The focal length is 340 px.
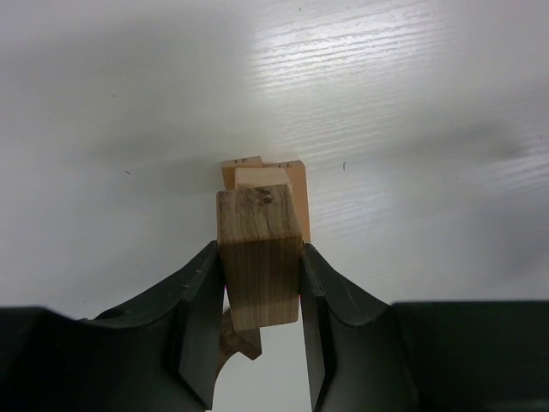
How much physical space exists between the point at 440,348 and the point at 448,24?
220 millimetres

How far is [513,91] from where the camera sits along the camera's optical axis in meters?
0.215

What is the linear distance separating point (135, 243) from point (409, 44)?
21.3cm

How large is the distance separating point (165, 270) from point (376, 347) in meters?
0.213

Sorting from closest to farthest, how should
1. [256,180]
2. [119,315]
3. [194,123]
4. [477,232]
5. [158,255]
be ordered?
[119,315], [256,180], [194,123], [158,255], [477,232]

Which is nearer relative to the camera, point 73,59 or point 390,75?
point 73,59

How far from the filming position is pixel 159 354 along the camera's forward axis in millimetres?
63

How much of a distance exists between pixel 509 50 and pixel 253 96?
160 mm

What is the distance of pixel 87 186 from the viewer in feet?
0.677

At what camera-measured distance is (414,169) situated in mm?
228

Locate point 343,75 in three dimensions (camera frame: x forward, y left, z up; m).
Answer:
(0.199, -0.039, 0.078)

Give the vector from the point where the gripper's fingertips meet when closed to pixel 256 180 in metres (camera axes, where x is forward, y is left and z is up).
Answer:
(0.021, 0.004, 0.032)

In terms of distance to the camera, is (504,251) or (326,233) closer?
(326,233)

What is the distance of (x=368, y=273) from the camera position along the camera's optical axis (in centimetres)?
25.7

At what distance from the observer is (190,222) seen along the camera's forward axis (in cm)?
22.4

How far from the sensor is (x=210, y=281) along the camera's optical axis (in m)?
0.108

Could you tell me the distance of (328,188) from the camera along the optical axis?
226 millimetres

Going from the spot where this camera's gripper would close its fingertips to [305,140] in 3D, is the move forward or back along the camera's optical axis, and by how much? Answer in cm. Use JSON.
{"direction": "forward", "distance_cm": 6.2}

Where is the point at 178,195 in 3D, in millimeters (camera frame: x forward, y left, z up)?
(215, 63, 7)

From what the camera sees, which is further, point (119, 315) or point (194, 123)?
point (194, 123)

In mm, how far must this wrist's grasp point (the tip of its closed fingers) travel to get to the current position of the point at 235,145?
83

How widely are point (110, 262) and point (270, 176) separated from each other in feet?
0.431

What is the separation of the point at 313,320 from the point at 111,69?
17.3 centimetres

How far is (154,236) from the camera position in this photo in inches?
8.83

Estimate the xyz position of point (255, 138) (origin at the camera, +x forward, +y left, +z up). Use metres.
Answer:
(0.207, 0.014, 0.042)

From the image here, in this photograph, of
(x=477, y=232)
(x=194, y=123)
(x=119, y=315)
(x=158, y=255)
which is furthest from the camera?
(x=477, y=232)

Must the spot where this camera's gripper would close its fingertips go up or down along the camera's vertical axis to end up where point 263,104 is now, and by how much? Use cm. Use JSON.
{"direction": "up", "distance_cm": 7.9}
